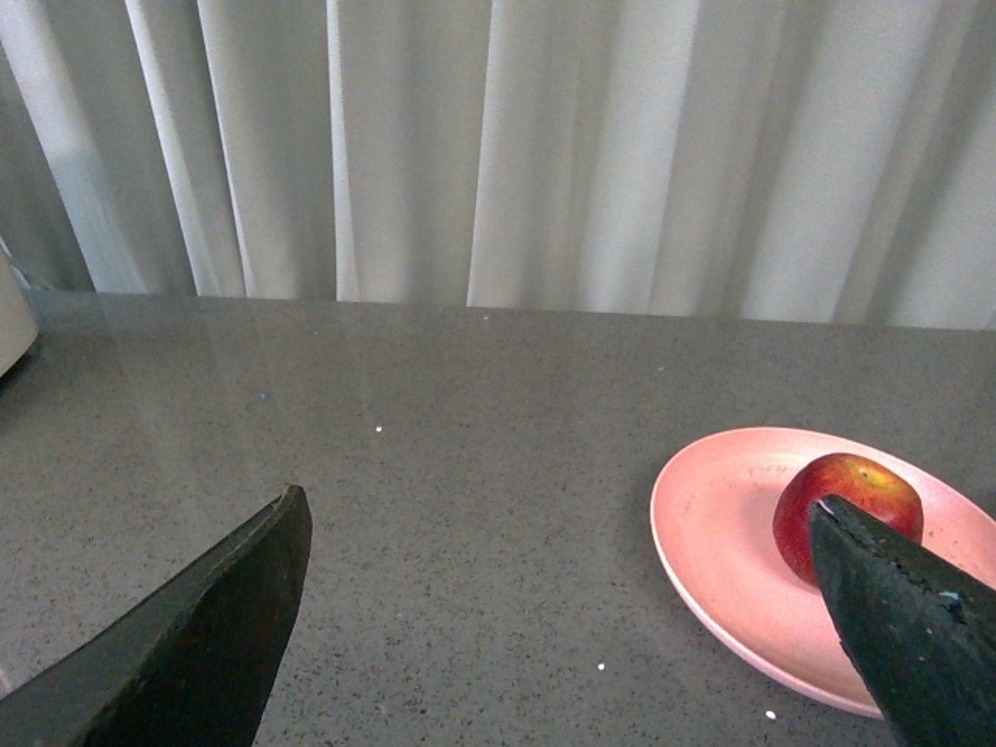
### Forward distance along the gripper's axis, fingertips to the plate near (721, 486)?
28.3 cm

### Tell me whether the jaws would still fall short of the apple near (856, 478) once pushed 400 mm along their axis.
No

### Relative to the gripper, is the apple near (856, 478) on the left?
No

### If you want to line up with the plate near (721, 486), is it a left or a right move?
Right

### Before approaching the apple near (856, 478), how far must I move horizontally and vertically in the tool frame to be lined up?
Right: 20.2 cm / down: 15.9 cm

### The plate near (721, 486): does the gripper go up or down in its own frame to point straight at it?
Down

